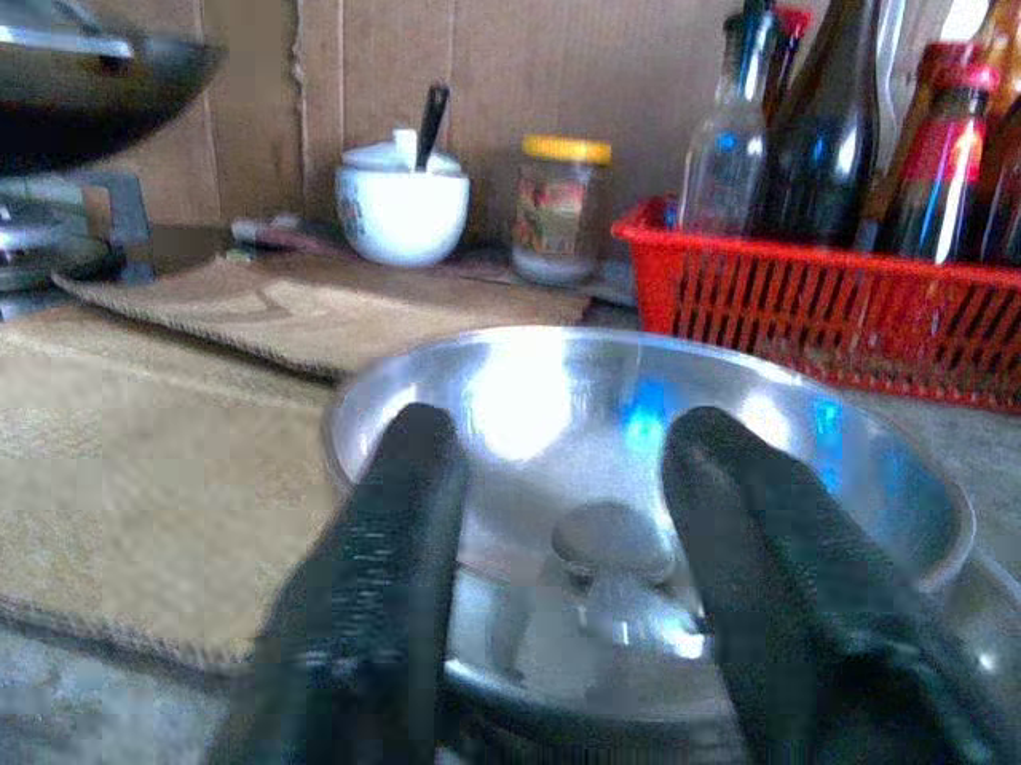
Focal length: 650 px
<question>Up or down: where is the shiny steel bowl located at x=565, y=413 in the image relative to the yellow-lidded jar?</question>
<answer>Down.</answer>
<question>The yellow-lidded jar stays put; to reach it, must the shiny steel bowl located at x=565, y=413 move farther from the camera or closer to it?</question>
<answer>Farther.</answer>
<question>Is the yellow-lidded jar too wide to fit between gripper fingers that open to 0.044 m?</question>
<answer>Yes.</answer>
